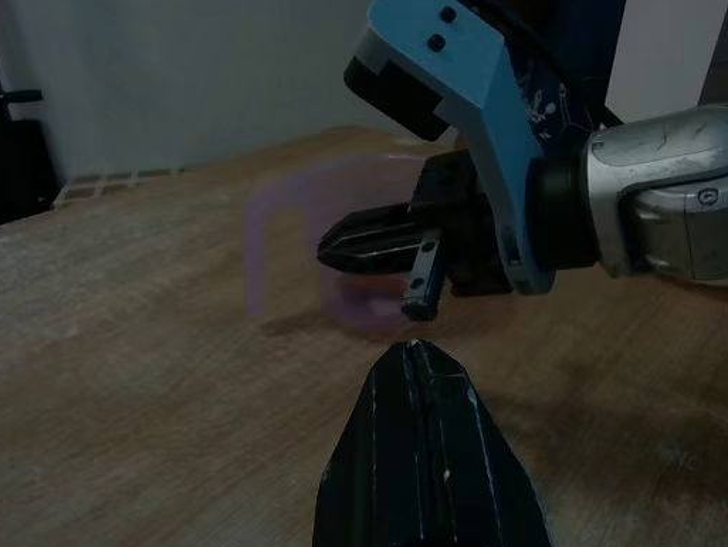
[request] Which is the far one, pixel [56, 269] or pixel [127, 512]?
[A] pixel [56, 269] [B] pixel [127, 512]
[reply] [A]
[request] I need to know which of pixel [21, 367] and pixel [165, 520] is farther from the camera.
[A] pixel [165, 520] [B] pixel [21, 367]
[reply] [B]
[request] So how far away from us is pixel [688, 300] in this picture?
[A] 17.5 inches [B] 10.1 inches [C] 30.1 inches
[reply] [A]
